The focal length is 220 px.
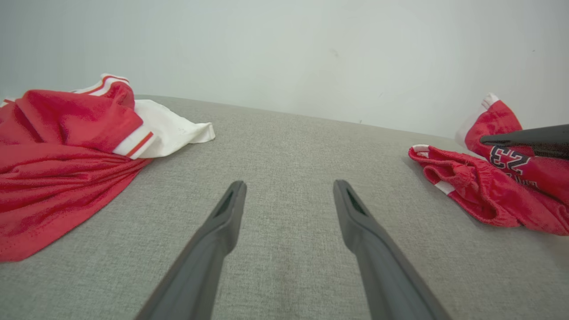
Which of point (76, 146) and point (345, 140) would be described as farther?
point (345, 140)

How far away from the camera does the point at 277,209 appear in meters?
0.202

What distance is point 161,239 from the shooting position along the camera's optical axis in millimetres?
167

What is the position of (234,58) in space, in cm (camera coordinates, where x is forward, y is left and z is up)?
(59.7, 13.1, 25.8)

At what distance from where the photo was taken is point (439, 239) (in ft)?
0.653

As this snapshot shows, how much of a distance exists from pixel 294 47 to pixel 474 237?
21.28 inches

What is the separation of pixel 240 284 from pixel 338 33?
1.941 ft

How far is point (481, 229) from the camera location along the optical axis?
8.48 inches

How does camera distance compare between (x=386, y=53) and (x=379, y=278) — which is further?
(x=386, y=53)

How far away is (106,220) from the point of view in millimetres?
174

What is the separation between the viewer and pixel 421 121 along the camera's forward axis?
2.268ft

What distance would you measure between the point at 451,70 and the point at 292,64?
1.454 ft

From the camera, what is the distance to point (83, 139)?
18.6cm

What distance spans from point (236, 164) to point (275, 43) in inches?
17.55

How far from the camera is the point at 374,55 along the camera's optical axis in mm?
582

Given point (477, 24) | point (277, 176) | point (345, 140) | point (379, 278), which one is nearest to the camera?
point (379, 278)

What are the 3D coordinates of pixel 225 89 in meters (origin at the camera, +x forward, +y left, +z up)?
(0.647, 0.167, 0.188)

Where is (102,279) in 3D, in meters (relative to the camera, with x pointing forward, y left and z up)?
(0.141, 0.120, -0.085)

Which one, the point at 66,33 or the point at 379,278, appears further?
the point at 66,33

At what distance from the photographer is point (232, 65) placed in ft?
1.997

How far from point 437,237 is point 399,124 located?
0.575 meters

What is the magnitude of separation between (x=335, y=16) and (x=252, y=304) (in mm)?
605

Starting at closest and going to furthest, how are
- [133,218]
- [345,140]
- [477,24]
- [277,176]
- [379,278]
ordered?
[379,278] < [133,218] < [277,176] < [345,140] < [477,24]
